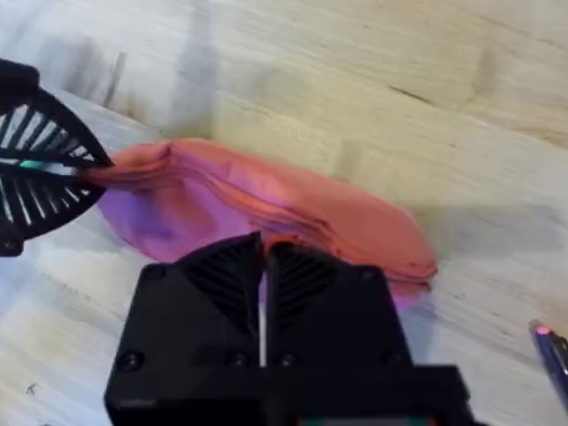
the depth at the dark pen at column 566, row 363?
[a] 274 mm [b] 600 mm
a
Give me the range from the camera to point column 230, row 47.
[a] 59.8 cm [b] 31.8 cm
b
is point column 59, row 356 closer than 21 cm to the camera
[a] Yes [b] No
b
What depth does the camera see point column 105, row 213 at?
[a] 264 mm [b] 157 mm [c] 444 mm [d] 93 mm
a
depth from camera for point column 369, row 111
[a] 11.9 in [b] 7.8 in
a
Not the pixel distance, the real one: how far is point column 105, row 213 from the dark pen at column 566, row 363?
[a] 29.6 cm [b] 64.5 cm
a
